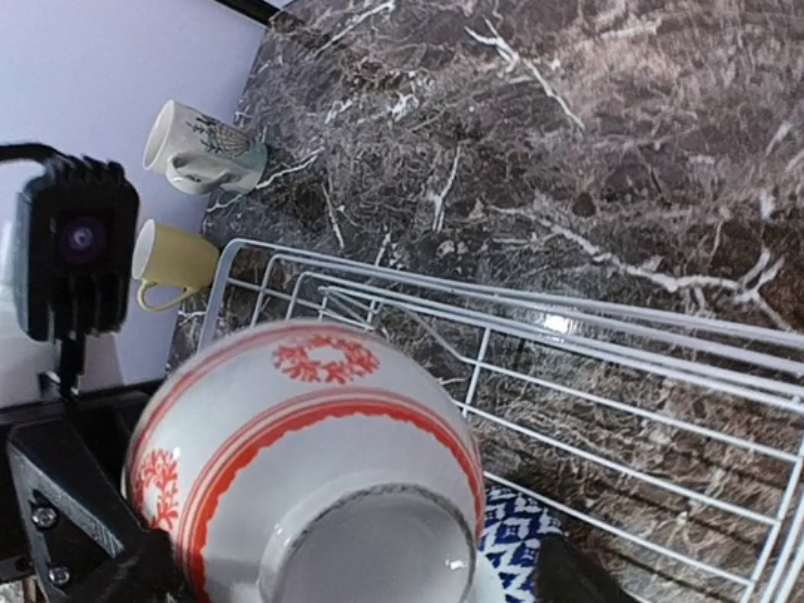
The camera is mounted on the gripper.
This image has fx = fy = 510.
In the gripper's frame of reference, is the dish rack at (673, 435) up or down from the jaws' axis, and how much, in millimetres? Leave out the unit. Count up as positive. -68
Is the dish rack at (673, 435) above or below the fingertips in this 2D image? above
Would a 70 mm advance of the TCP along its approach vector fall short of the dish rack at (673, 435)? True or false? true
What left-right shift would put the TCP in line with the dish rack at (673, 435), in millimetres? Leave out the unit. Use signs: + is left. -165
